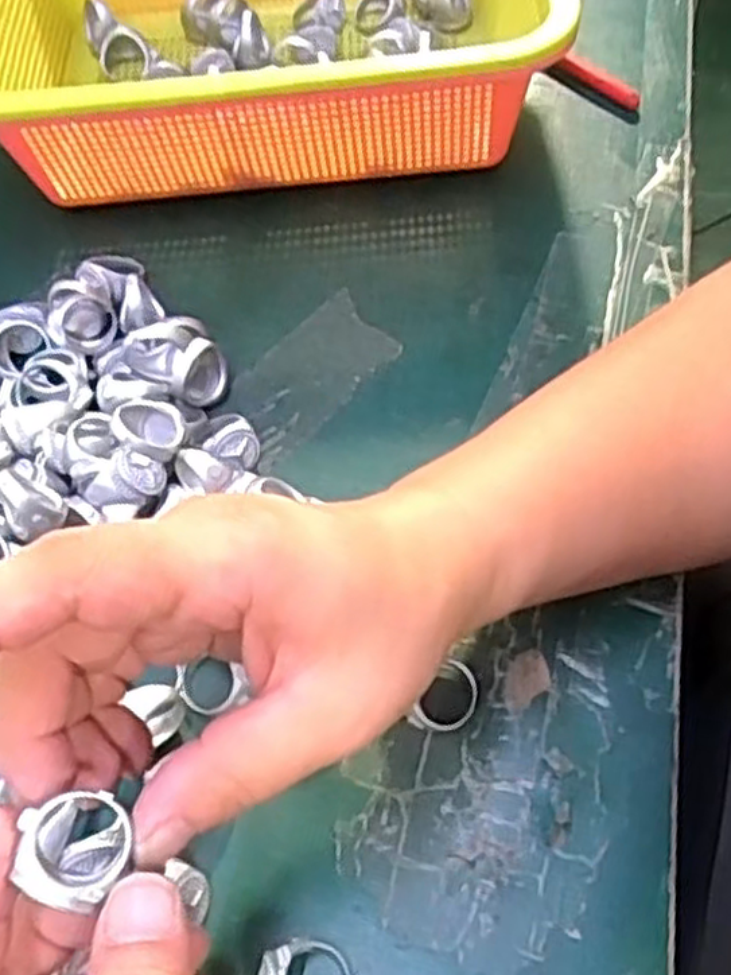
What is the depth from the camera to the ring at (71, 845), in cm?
20.2
